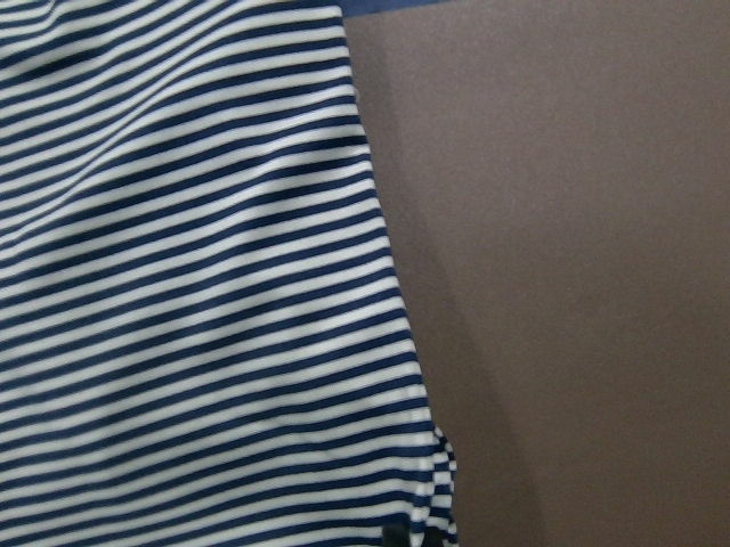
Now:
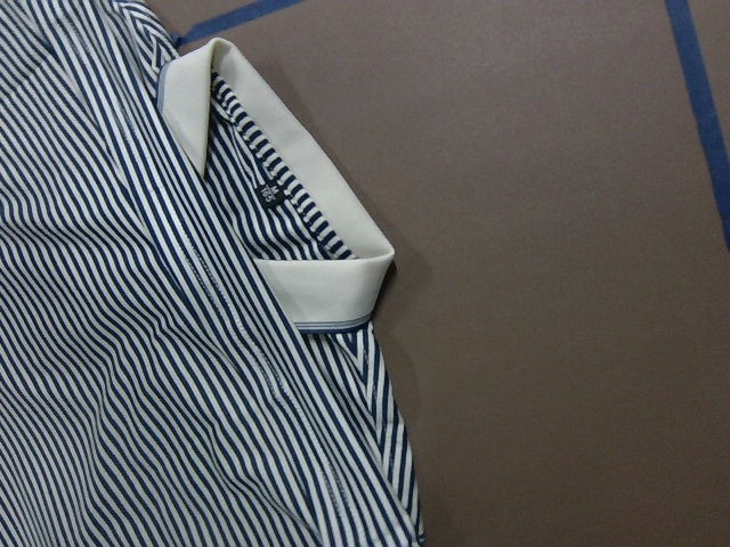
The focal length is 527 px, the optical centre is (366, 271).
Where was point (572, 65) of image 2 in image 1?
out of view
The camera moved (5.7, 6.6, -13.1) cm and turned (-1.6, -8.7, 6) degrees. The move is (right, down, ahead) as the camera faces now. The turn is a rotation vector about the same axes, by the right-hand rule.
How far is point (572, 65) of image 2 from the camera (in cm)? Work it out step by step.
In image 1: out of view, so can't triangulate
Estimated depth ≈ 26.7 cm
